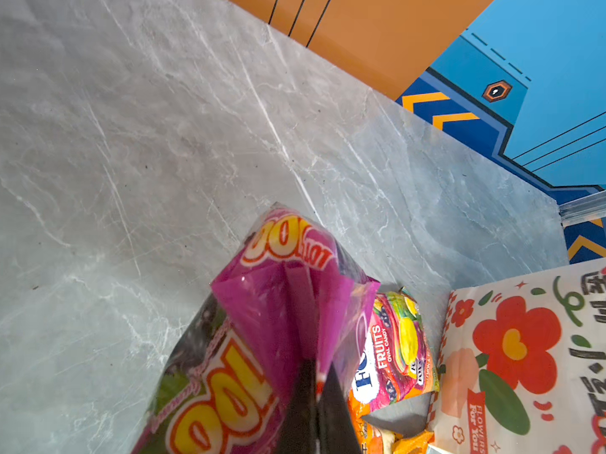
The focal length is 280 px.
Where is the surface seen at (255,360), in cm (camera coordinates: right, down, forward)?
(-1.5, 4.0, 9.5)

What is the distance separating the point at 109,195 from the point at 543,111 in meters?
0.720

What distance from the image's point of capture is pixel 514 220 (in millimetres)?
599

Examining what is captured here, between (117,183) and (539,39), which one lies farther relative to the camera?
(539,39)

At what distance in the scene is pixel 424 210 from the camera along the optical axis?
492 millimetres

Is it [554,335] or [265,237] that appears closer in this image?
[265,237]

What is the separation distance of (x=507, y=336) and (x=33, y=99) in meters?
0.563

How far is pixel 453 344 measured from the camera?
1.280 feet

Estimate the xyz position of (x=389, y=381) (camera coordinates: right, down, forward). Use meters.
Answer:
(0.105, 0.172, 0.343)

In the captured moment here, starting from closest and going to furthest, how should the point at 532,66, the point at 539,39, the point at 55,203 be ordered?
the point at 55,203
the point at 539,39
the point at 532,66

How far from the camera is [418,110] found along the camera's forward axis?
573 millimetres

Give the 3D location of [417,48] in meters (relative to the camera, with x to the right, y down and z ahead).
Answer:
(0.196, -0.286, 0.463)

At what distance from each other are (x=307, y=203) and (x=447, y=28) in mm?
346

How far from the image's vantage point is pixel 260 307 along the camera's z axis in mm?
95

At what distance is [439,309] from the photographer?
445 mm

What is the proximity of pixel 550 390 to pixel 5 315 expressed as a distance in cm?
48.5

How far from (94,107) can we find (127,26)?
0.402ft

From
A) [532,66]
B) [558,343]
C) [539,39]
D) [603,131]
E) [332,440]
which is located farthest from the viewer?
[603,131]

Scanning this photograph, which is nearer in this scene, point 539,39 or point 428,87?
point 539,39

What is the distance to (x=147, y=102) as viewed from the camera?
1.145 ft

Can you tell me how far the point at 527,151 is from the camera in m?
0.607

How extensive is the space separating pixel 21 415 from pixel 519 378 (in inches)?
17.64

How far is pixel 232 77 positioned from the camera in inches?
16.01
